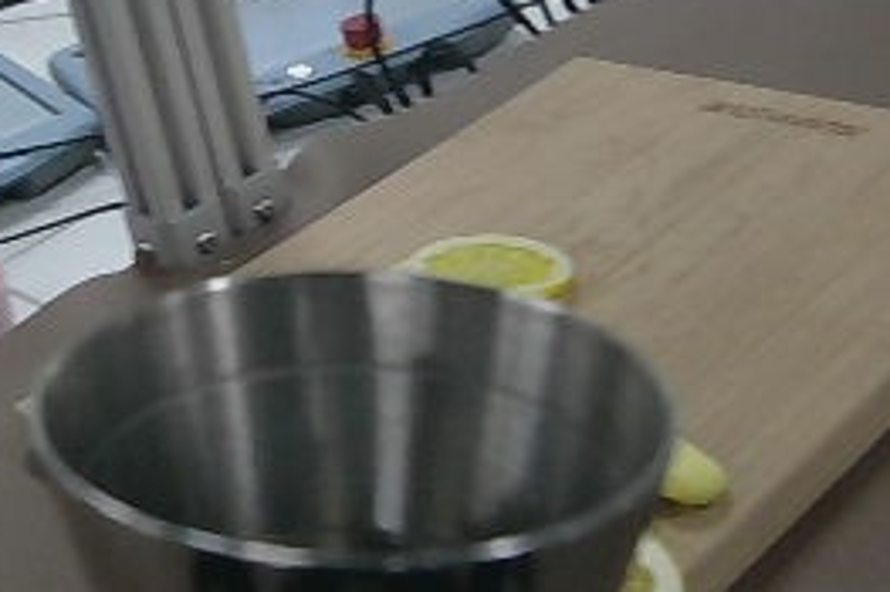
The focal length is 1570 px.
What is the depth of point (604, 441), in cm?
11.7
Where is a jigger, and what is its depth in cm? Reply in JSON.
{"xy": [360, 495], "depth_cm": 13.1}
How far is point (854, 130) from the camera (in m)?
0.61
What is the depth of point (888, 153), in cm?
58.8
